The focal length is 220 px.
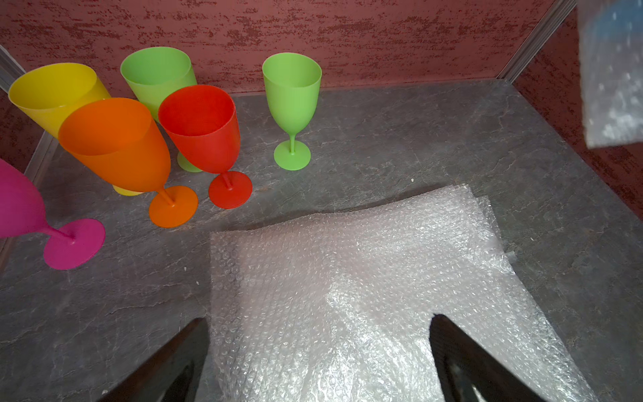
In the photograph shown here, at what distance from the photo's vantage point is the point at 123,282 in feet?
1.04

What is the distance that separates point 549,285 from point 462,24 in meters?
0.56

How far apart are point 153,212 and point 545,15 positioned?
0.99 m

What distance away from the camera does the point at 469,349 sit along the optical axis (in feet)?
0.24

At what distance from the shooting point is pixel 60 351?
0.28 m

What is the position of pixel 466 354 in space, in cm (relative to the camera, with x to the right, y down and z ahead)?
(4.7, 4.7, 7.2)

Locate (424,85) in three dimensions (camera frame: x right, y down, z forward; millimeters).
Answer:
(290, -291, 617)

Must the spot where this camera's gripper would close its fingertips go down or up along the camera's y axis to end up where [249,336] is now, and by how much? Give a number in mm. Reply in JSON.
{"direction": "down", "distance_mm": 105}

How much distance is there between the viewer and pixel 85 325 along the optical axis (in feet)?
0.95

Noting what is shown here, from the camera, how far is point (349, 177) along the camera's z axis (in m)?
0.45

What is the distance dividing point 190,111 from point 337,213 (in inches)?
9.82

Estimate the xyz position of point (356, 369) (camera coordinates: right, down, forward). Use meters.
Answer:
(0.046, 0.192, 0.272)

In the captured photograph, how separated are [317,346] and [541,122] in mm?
753

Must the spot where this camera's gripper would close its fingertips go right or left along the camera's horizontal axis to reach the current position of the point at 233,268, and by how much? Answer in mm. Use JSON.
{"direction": "left", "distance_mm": 116}

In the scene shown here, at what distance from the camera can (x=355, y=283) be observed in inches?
12.75

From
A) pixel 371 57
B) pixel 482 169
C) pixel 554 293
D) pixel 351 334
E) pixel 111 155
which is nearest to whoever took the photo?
pixel 111 155

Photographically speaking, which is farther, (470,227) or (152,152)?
(470,227)

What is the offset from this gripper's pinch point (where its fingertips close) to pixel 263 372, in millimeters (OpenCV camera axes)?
(-63, 134, 161)

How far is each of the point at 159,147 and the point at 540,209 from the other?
664 millimetres

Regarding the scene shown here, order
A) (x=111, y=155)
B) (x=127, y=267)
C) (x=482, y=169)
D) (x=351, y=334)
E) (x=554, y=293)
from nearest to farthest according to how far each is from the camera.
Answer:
(x=111, y=155), (x=351, y=334), (x=127, y=267), (x=554, y=293), (x=482, y=169)

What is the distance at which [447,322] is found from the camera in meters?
0.09

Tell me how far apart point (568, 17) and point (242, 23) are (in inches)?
30.93

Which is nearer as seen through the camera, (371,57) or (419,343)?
(419,343)

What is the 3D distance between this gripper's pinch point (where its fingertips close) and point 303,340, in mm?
219

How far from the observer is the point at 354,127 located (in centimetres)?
51.6

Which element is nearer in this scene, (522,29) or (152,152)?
(152,152)

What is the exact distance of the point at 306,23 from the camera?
465mm
